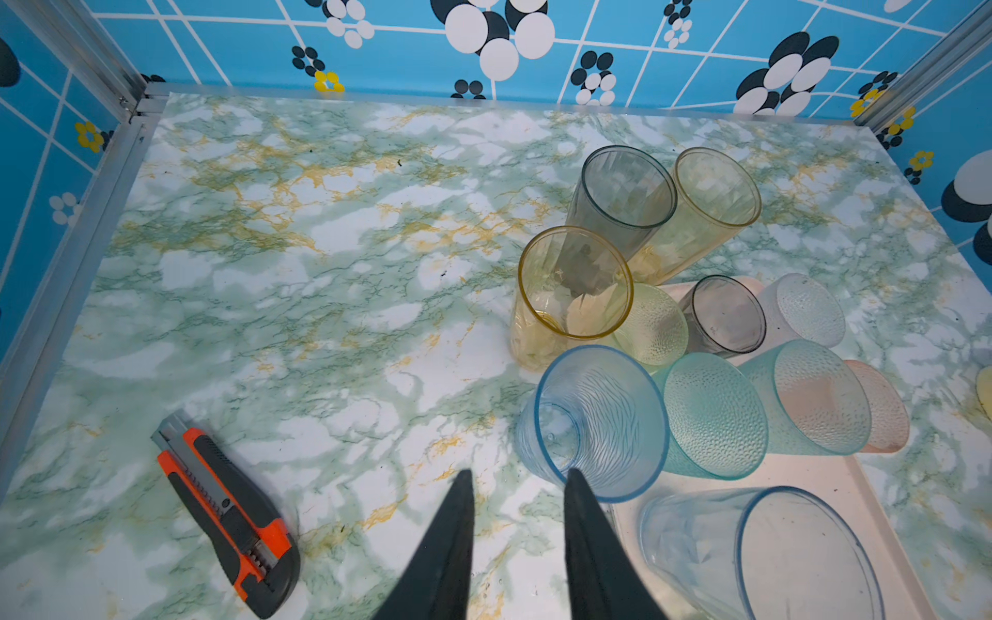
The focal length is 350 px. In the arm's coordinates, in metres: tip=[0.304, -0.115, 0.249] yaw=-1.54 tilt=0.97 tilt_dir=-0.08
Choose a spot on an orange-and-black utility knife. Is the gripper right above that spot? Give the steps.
Orange-and-black utility knife: at (225, 515)
Where the gripper would land: (469, 488)
Offset right in the picture ~ -0.179 m
Offset up in the picture ~ -0.016 m
Picture right, in the arm's axes = (cos(yaw), sin(yaw)) = (cos(-1.54), sin(-1.54)) = (0.031, -1.000)
Picture up, in the arm's axes = (-sin(yaw), cos(yaw)) = (1.000, 0.031)
Move = offset right * picture right + offset up * picture up = -0.179 * (0.031, -1.000) + (-0.016) * (1.000, 0.031) = (-0.022, 0.179) m
New position = tip + move = (0.304, -0.115) + (-0.022, 0.179) = (0.282, 0.064) m
Distance to move = sqrt((-0.022)**2 + 0.179**2) = 0.180 m
Lined up (within 0.02 m)? 0.180 >= 0.02, so no
